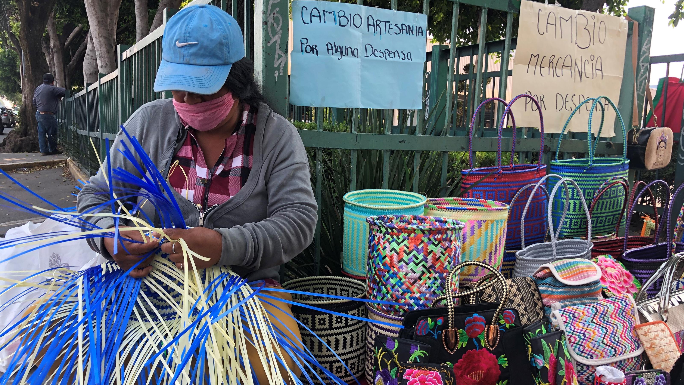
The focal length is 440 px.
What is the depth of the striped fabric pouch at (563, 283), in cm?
180.9
